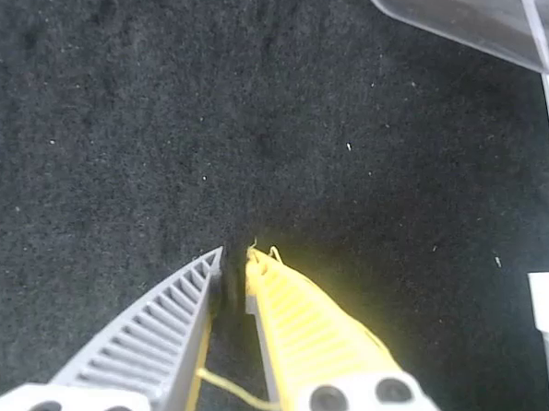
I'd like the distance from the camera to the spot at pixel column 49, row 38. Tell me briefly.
Maybe 15.0 centimetres.

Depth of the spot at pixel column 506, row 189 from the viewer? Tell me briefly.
Close to 14.6 centimetres.

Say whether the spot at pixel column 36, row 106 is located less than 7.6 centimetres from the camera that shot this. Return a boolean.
False

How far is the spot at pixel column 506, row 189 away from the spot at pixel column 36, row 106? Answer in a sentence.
They're about 16.7 centimetres apart.

